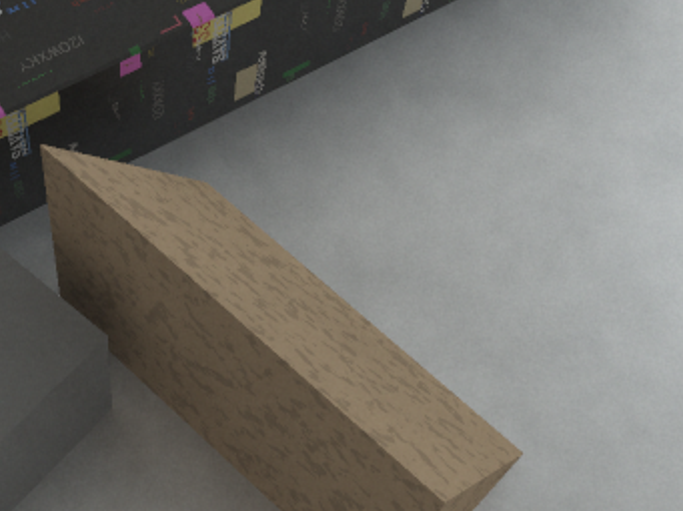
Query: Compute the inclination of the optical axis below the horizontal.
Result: ~61 degrees
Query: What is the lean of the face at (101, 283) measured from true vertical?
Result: ~0 degrees
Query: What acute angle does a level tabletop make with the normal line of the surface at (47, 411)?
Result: ~1 degree
